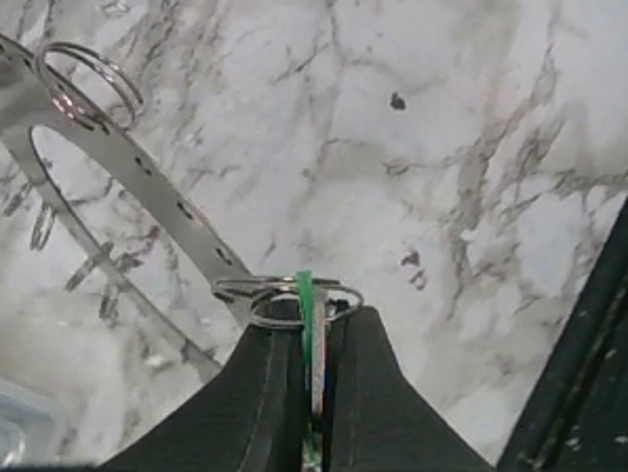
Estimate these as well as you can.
the green key located at x=306, y=302–point x=542, y=173 distance ... 33.1 cm
point x=447, y=350 rearward offset from the green key located at x=306, y=302 ... 28.3 cm
viewer distance to point x=224, y=51 ... 39.3 cm
